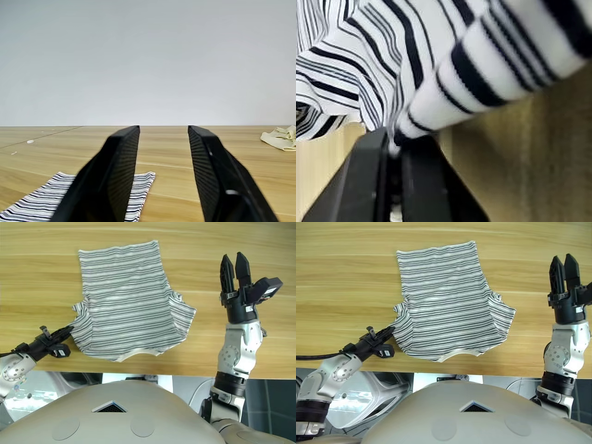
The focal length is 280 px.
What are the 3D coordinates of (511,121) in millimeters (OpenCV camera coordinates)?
(21, 3, 95)

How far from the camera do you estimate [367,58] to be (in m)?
0.111

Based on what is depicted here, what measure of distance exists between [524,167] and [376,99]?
58 millimetres

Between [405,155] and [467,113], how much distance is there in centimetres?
2.0

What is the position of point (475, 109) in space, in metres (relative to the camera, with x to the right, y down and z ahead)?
(0.008, 0.000, 0.074)

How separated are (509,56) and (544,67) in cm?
1.2

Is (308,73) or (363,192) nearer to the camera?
(363,192)

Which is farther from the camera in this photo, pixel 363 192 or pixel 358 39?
pixel 358 39

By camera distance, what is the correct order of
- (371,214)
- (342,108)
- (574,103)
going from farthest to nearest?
(342,108)
(574,103)
(371,214)

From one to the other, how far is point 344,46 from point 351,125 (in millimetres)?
45

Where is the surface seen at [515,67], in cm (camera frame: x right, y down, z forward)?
(1.7, -1.0, 7.0)

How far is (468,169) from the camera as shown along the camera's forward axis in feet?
0.331

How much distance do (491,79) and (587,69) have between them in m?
0.028

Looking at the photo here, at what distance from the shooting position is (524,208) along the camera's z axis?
0.096 metres

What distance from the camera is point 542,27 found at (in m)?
0.075

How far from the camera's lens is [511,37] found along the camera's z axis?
0.233 ft

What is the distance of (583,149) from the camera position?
0.084 meters

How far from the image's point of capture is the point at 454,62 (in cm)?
7.0

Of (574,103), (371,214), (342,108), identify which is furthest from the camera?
(342,108)

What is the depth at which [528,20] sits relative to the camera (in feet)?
0.243

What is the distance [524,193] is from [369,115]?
63mm

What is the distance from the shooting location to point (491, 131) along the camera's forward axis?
0.328 feet
